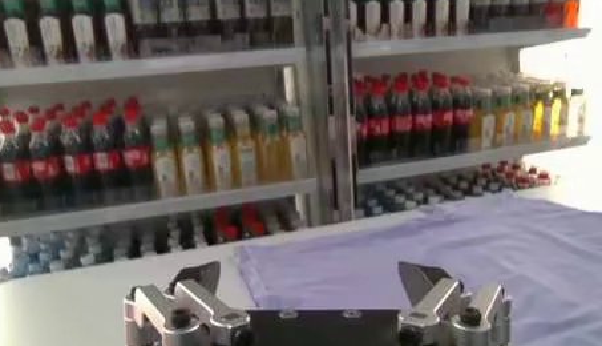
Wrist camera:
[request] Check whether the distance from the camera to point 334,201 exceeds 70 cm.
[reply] Yes.
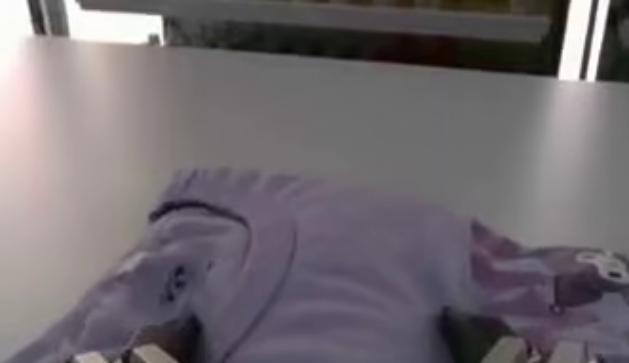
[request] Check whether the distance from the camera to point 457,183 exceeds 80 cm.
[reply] No.
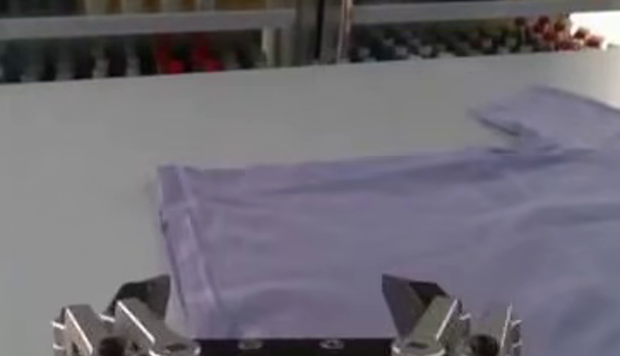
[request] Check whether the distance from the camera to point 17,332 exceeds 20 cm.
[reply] Yes.
